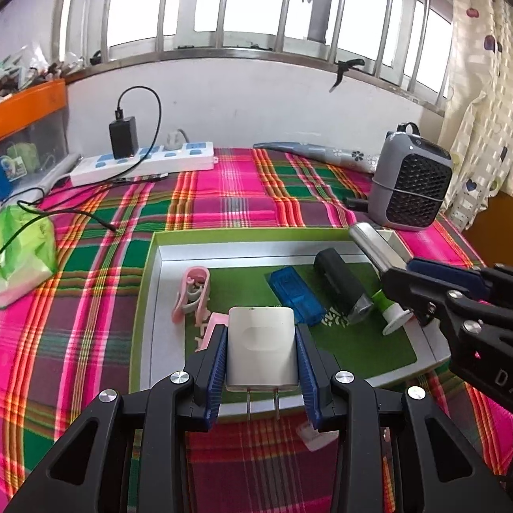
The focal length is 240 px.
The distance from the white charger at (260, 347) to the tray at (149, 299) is 4.1 in.
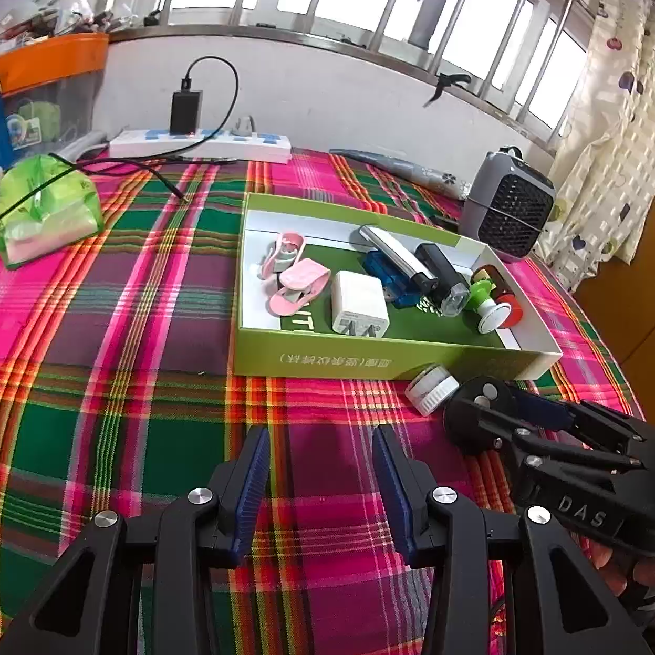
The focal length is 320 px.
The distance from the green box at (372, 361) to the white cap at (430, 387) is 1.3 in.
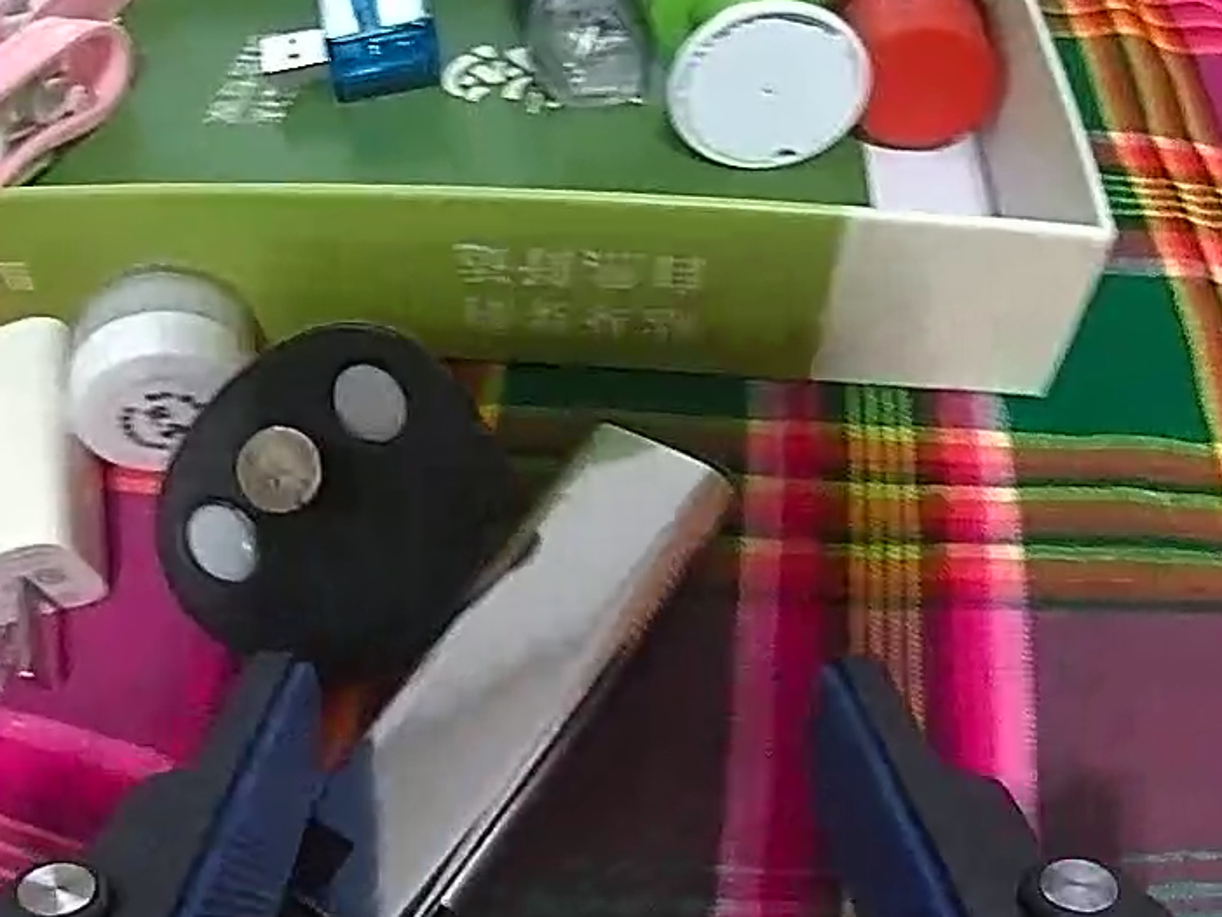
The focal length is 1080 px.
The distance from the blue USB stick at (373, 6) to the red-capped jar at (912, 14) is 3.9 in.
